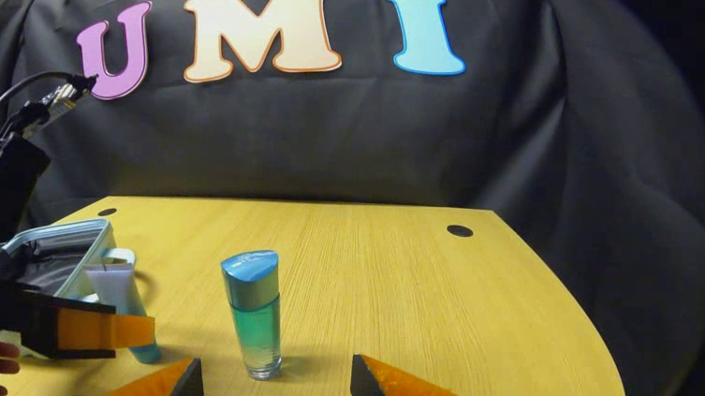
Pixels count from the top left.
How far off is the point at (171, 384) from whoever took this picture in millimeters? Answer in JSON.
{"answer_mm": 90}

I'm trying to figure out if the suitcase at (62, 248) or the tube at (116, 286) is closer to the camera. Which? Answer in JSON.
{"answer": "tube"}

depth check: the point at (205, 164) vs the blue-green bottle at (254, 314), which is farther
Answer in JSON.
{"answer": "point at (205, 164)"}

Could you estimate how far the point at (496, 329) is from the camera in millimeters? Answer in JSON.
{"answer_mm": 333}

